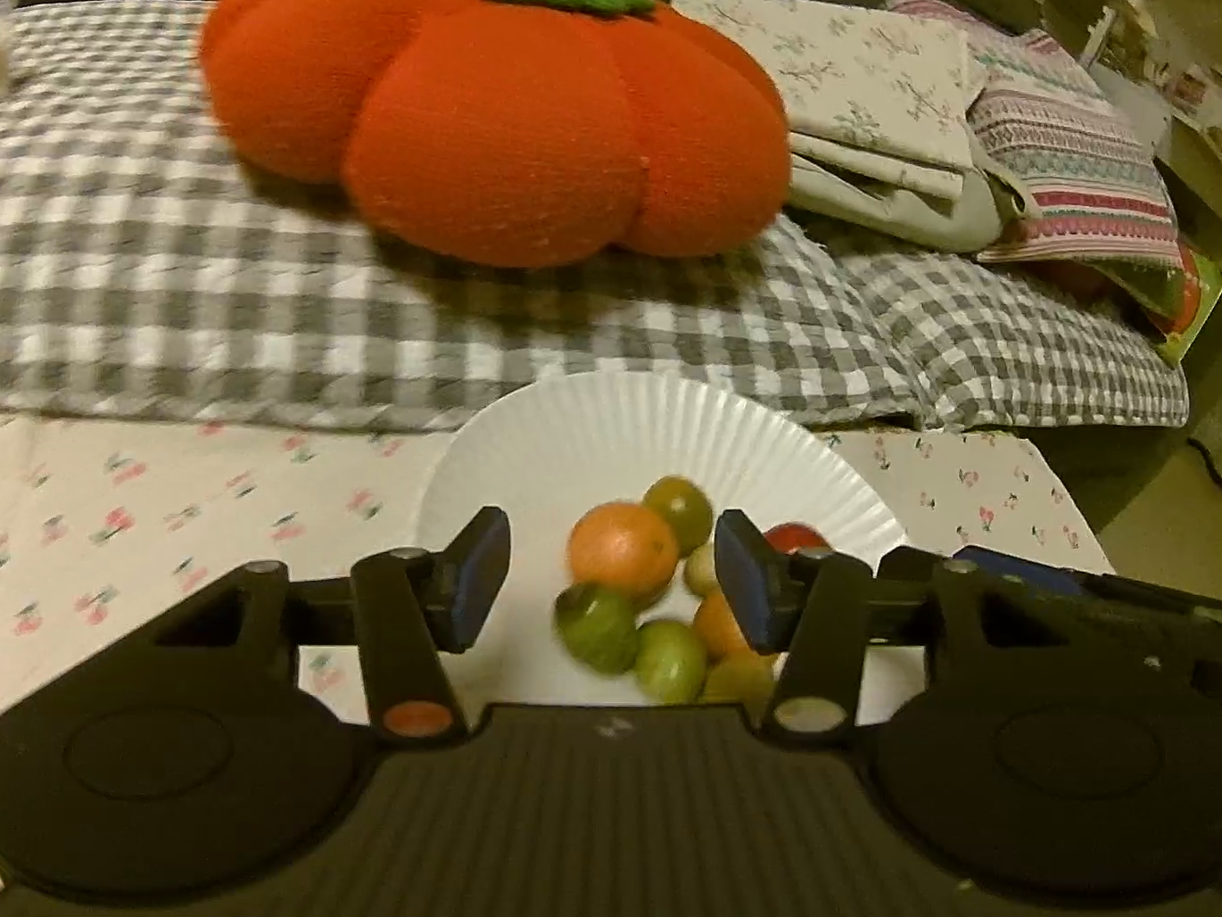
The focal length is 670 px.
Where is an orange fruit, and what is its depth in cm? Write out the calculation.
Location: (623, 546)
Opposite edges: (572, 532), (676, 565)
Apparent size = √((676 − 572)² + (565 − 532)²) = 109 px
True size ≈ 4.1 cm
Depth = focal length × true size ÷ apparent size = 670 × 4.1 ÷ 109 = 25.2 cm
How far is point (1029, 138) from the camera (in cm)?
53.1
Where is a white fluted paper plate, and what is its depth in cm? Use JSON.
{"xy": [555, 450], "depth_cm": 27.4}
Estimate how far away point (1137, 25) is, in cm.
103.8
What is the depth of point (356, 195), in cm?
25.7
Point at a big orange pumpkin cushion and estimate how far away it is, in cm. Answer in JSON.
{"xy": [485, 131], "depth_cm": 25.0}
